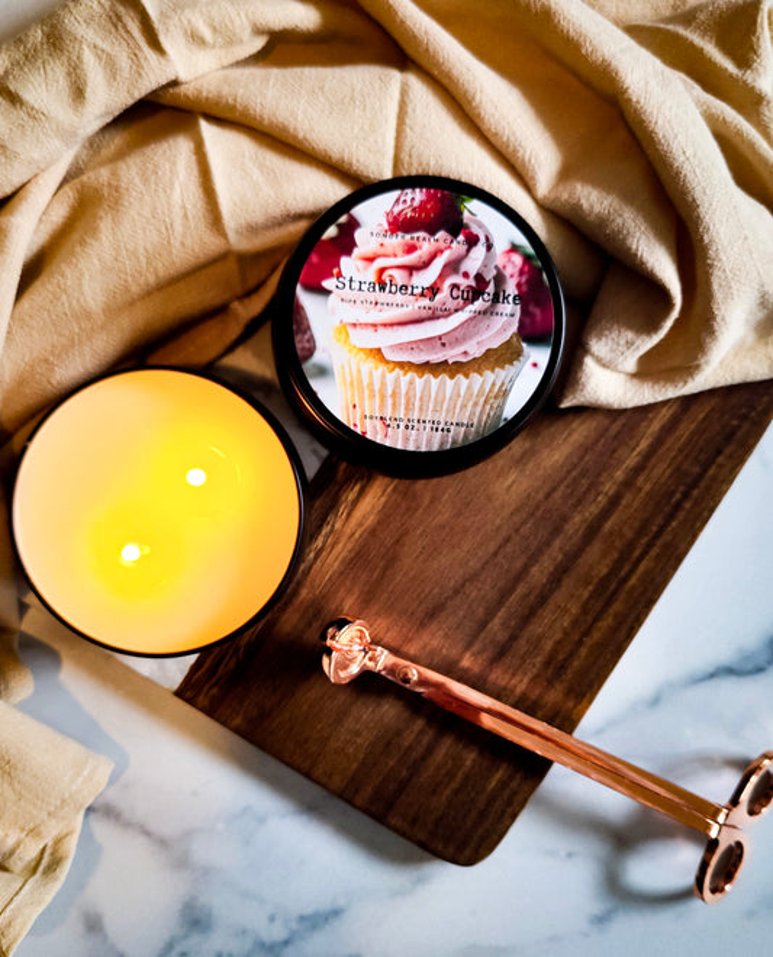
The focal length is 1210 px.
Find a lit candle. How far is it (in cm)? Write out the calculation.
Position in the image: (155, 511)
Endpoints: (13, 508), (300, 516)
Size in pixels = √((300 − 13)² + (516 − 508)²) = 287 px
Real size ≈ 8.2 cm
Distance = focal length × real size ÷ size in pixels = 1210 × 8.2 ÷ 287 = 34.6 cm
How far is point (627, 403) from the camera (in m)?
0.352
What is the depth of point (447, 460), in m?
0.332
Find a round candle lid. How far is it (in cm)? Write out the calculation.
Position in the image: (418, 324)
Endpoints: (366, 463), (473, 187)
Size in pixels = √((473 − 366)² + (463 − 187)²) = 296 px
Real size ≈ 8.1 cm
Distance = focal length × real size ÷ size in pixels = 1210 × 8.1 ÷ 296 = 33.1 cm
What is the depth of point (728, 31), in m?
0.339
